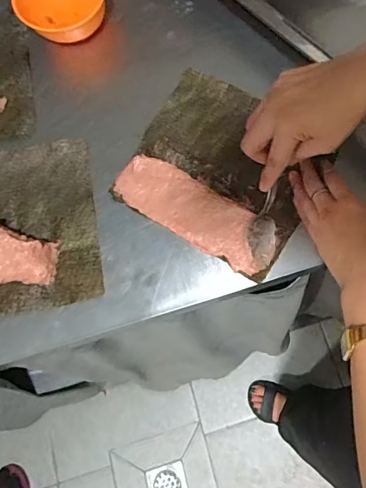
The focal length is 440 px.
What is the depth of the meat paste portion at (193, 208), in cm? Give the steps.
Edges: (114, 182), (257, 271)
Actual span ≈ 17.9 cm
Span in the image = √((257 - 114)² + (271 - 182)²) = 168 px
Distance = focal length · actual span / span in the image = 440 · 17.9 / 168 = 46.9 cm
